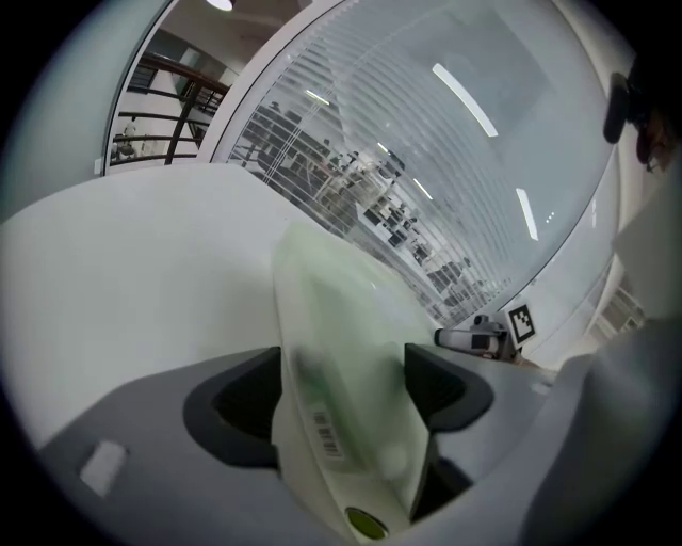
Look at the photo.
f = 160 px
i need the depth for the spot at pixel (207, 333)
around 82 mm

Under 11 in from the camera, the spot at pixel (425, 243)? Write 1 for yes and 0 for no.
0

